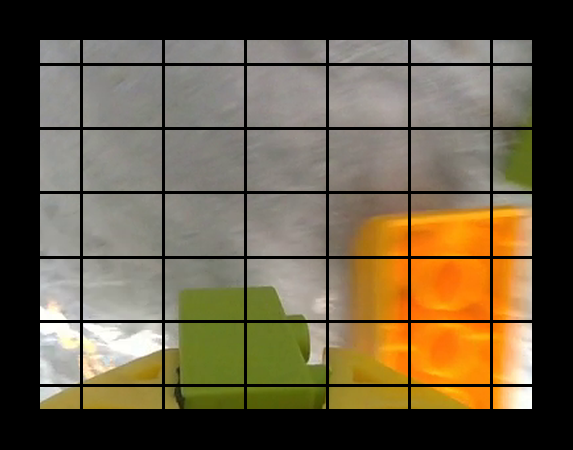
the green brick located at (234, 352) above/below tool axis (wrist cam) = up by 0.015 m
